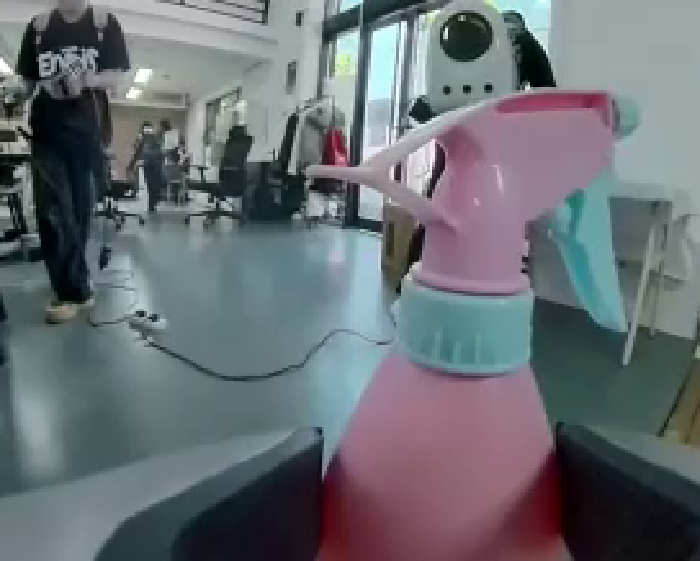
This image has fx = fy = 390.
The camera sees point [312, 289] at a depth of 2.31 meters.
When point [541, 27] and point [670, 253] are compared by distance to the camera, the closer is point [670, 253].
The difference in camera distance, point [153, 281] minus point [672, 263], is 0.87 meters.
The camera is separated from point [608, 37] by 1.71 meters.
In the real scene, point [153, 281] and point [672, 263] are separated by 2.85 meters, point to point.
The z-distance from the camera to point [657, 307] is 1.59 meters.
